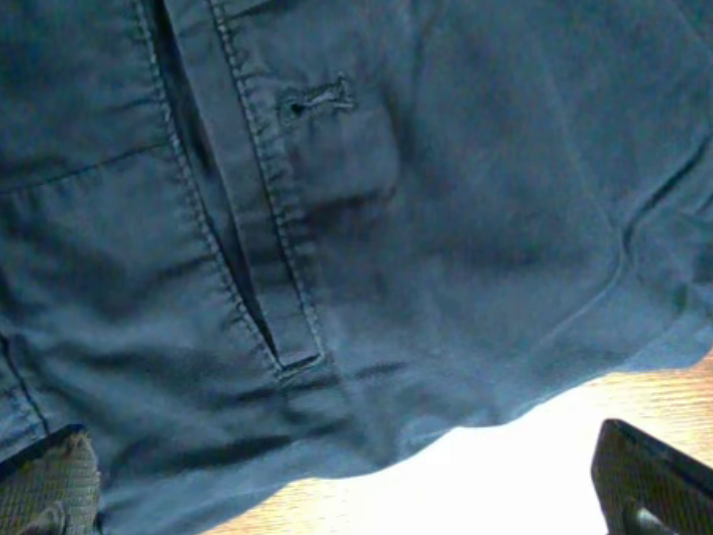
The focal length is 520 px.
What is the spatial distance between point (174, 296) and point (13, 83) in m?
0.07

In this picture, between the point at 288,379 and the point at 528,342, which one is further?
the point at 528,342

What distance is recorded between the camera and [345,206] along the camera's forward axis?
0.16m

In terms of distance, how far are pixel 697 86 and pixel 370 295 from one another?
0.15m

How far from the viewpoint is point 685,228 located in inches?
7.74

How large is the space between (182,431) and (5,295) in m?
0.06

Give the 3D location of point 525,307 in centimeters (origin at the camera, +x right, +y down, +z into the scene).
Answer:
(5.7, 1.4, 17.5)

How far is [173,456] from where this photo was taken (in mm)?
150

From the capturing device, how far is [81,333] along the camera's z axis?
0.455 ft

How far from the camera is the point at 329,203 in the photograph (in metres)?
0.16

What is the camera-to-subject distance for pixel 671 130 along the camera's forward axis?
19.2cm

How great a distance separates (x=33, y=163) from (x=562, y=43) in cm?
17.0

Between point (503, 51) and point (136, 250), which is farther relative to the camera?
point (503, 51)

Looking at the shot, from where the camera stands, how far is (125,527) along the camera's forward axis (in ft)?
0.49

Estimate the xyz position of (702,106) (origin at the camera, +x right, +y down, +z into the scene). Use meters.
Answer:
(0.131, -0.061, 0.194)

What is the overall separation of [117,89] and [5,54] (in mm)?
27

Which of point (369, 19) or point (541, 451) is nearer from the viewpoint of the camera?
point (369, 19)

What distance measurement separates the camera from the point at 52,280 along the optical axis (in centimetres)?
13.7

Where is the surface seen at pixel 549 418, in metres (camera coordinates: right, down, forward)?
(0.071, 0.056, 0.189)

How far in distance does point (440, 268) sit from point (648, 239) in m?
0.09

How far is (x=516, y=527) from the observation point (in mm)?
189
